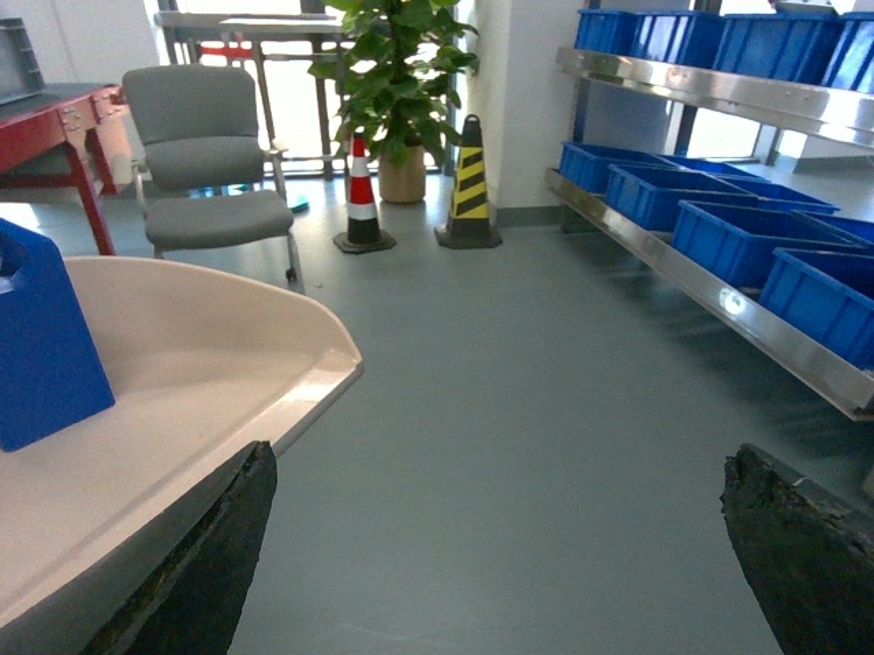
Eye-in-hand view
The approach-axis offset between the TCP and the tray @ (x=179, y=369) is 6 inches.
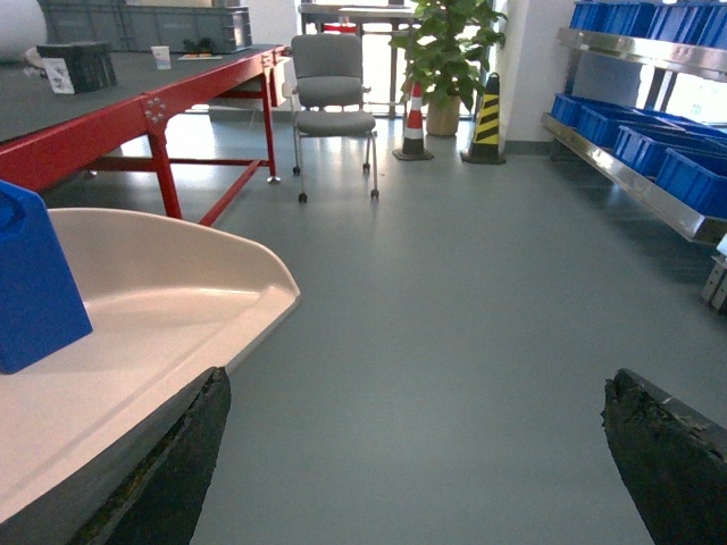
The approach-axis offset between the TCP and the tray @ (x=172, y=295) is 7 inches.
